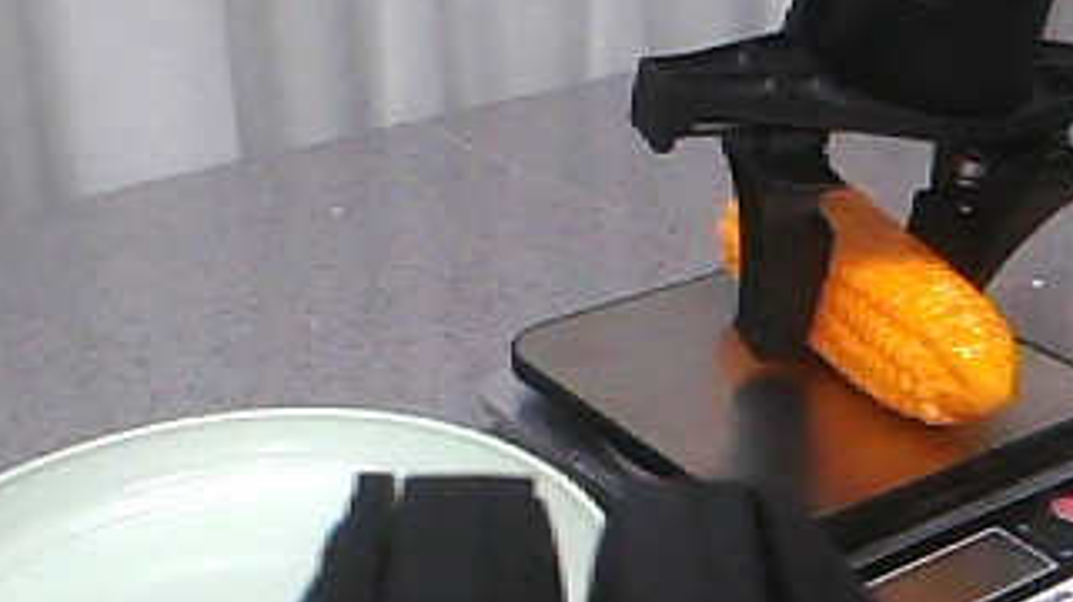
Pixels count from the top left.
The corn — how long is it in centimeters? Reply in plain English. I'd say 6.4 cm.
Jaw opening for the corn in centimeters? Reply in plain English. Best guess: 4.3 cm.
